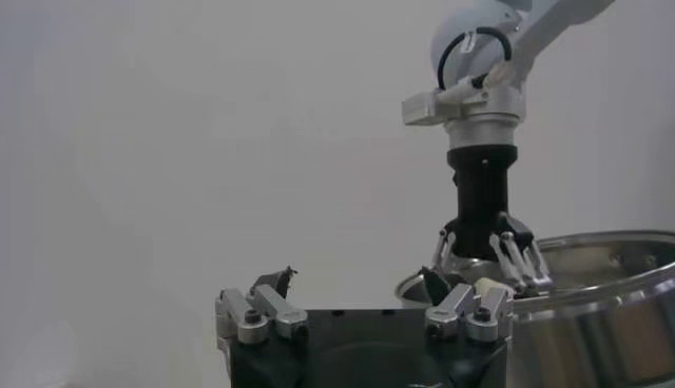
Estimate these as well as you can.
1. Measure how far pixel column 330, row 27 and the steamer wall located at column 601, row 315 are from each other. Round it.
~66 cm
2. For pixel column 189, row 151 and the steamer wall located at column 601, row 315, whose distance to the camera is larger?
I think pixel column 189, row 151.
3. how much deeper in the frame is pixel column 471, row 191 than pixel column 563, row 307
Round it.
It's 11 cm deeper.
